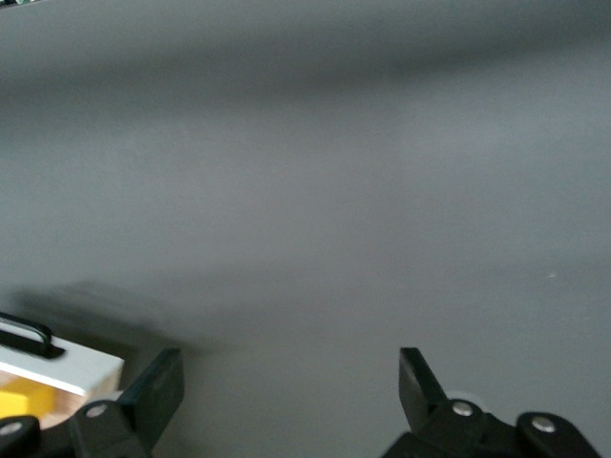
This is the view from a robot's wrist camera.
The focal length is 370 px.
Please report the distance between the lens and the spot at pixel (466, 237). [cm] Roughly 54.2 centimetres
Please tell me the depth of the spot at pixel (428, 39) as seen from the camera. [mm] Roughly 499 millimetres
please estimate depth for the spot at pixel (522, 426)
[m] Roughly 0.095 metres
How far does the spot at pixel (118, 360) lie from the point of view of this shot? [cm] Roughly 52.2 centimetres
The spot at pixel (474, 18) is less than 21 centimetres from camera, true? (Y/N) N
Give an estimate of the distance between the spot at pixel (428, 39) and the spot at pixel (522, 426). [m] Roughly 0.521 metres
